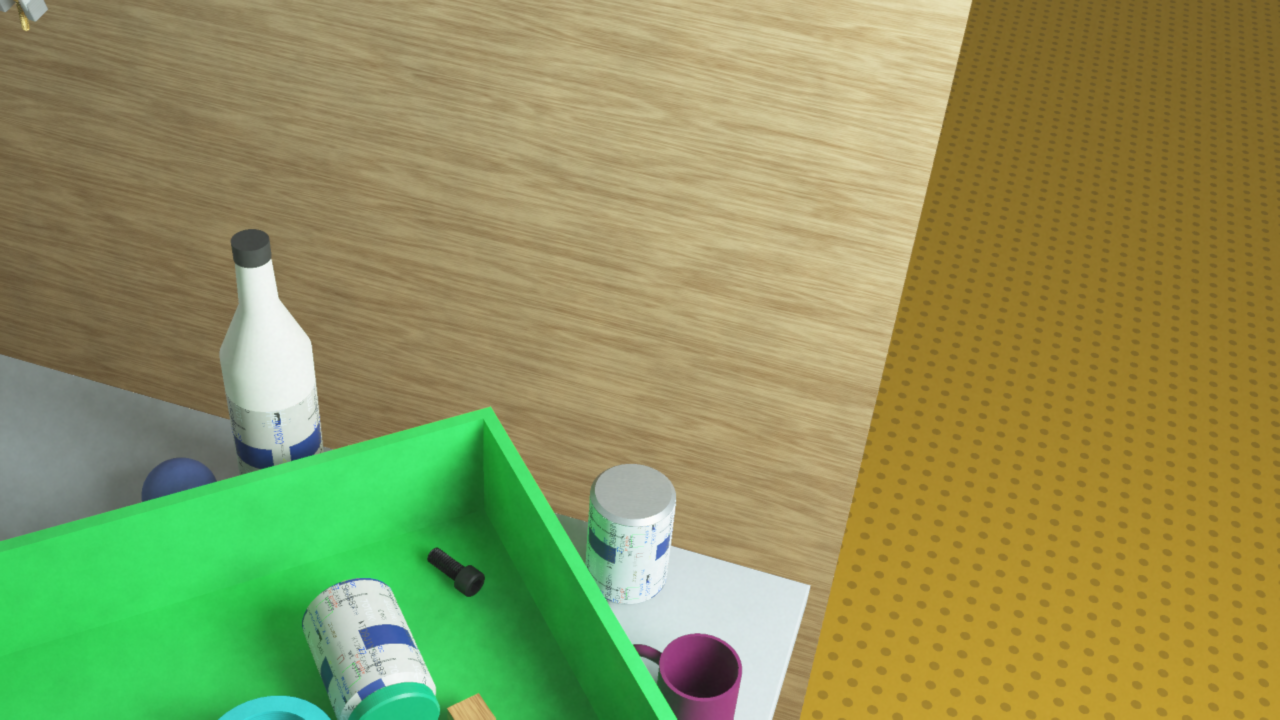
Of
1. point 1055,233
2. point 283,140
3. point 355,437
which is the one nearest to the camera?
point 283,140

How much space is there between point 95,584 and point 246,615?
0.413 feet

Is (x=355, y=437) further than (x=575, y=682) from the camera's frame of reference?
Yes

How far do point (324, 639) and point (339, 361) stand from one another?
2.151 feet

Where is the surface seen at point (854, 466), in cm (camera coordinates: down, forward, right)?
(11.9, 155.0, 24.0)

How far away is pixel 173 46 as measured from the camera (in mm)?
1483

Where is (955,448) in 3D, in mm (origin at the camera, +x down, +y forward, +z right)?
(155, 2435, 554)

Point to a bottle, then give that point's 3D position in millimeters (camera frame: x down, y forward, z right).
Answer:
(267, 367), at (6, 1146, -308)

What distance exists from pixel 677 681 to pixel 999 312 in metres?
1.771

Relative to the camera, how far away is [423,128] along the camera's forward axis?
1.447 m

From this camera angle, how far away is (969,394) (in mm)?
2548

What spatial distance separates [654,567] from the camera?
120.7 centimetres

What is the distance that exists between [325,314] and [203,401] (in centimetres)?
28.7

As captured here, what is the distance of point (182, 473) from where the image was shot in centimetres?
122.8

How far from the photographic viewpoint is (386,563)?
4.090 feet

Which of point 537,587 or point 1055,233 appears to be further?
point 1055,233

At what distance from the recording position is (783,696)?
1.838 m

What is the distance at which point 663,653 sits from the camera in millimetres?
1098

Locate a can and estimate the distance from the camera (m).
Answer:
(630,532), 1.166 m
